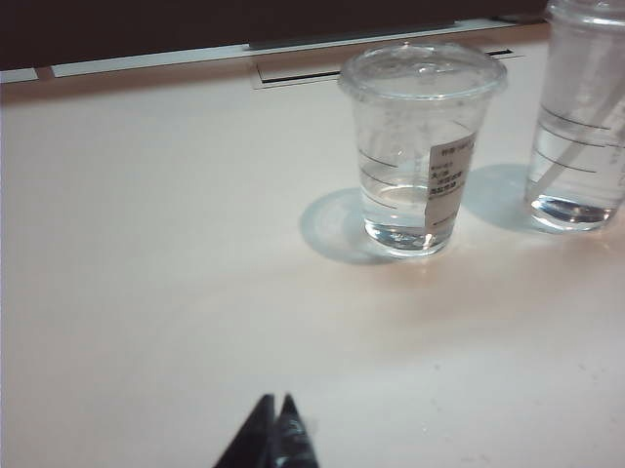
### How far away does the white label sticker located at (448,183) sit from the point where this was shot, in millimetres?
272 mm.

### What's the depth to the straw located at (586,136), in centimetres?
28.2 cm.

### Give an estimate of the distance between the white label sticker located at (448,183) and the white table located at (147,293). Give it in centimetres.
20.9 cm.

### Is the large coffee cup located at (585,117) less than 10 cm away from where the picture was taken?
No.

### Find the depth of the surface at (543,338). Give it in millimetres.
253 mm.

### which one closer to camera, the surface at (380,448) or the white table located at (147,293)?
The surface at (380,448).

